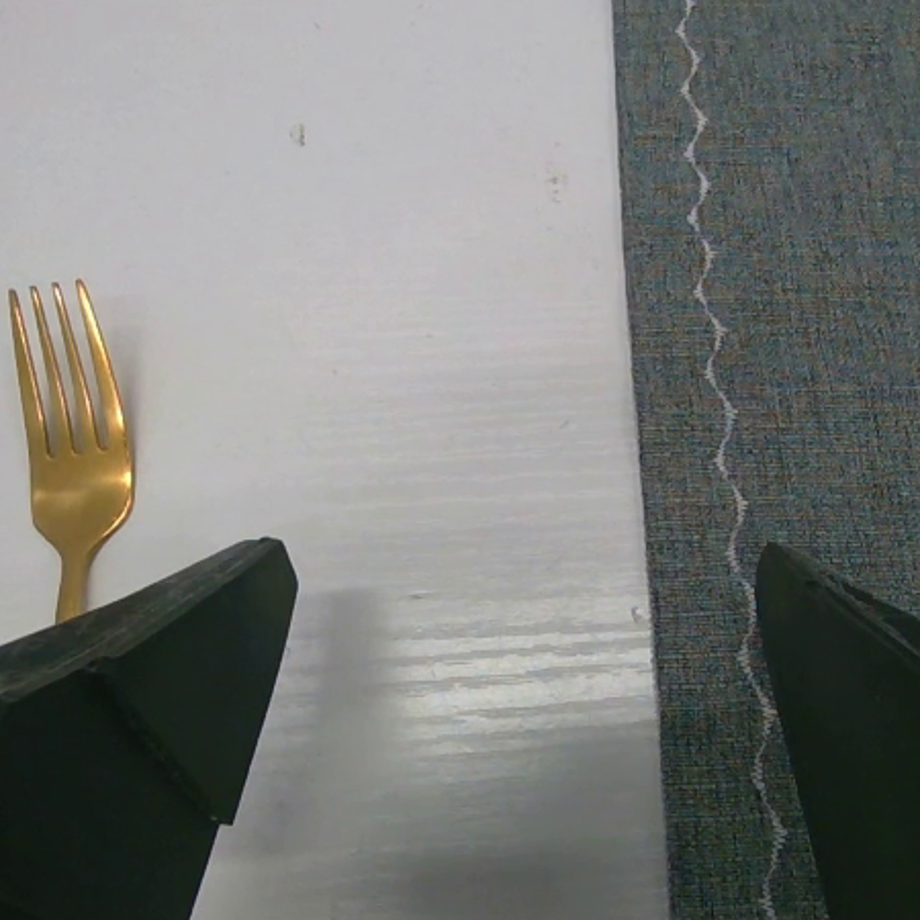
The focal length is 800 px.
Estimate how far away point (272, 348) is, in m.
0.21
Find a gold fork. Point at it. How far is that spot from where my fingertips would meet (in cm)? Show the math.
Where the fingertips would meet: at (520, 555), depth ≈ 15.0 cm
Gold fork: at (82, 475), depth ≈ 19.5 cm
Ahead = object depth − fingertip depth = 19.5 − 15.0 = 4.5 cm
Right of the fingertips ≈ -10.9 cm
Down from the fingertips ≈ -1.4 cm
Distance = √(ahead² + right² + down²) = √(4.5² + (-10.9)² + (-1.4)²) = 11.9 cm
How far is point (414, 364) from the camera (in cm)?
20.7
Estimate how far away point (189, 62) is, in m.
0.24
